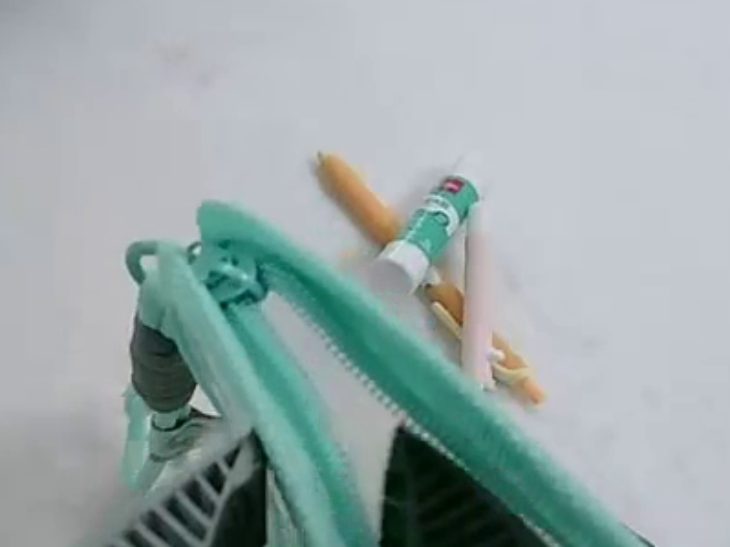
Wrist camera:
The distance from the camera to the surface at (571, 110) is 39.9 cm.
The vector from the surface at (668, 224) to the surface at (571, 110) has a length of 6.9 cm.
The distance between the lens and the surface at (119, 273) is 34.1 cm.
Seen from the camera, the surface at (26, 209) lies at a depth of 34.7 cm.
